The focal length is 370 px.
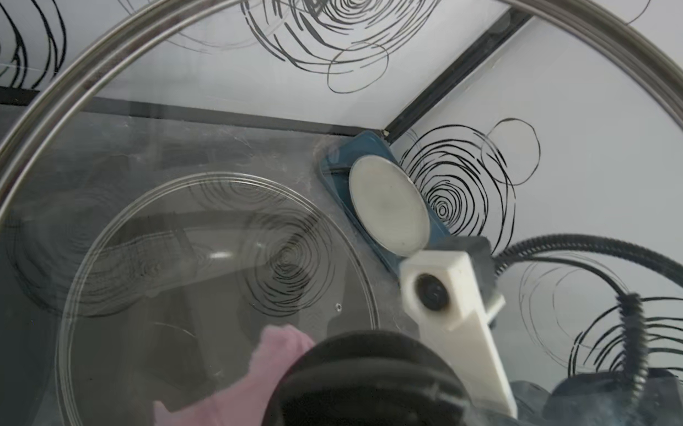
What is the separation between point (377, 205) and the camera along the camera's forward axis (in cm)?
69.2

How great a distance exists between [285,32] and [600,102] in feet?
1.71

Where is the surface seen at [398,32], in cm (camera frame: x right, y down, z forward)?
(9.8, -28.3, 60.6)

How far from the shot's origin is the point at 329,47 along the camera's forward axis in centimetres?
58.2

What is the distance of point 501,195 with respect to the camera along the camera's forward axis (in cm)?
71.6

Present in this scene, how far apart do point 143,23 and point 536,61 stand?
0.69 m

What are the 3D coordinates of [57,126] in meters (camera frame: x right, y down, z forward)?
(-0.103, -0.030, 0.143)

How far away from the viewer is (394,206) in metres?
0.72

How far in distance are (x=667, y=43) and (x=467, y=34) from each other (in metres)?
0.31

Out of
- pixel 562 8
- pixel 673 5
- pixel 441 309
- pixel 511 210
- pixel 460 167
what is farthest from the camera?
pixel 460 167

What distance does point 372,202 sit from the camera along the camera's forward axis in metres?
0.69

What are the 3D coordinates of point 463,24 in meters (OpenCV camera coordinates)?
(0.223, -0.320, 0.646)

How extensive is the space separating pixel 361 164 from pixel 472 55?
30.4 centimetres

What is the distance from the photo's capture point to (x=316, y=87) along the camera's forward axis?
655 mm

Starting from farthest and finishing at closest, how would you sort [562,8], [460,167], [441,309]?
[460,167] > [441,309] > [562,8]

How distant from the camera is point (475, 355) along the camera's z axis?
0.18 metres

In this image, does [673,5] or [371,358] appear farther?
[673,5]

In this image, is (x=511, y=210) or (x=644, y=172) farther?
(x=511, y=210)

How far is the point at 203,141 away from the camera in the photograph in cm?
55.4

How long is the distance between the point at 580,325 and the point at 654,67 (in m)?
0.65

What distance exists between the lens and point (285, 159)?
2.080ft

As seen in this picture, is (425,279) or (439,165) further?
(439,165)

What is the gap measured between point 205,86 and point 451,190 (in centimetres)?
51.7
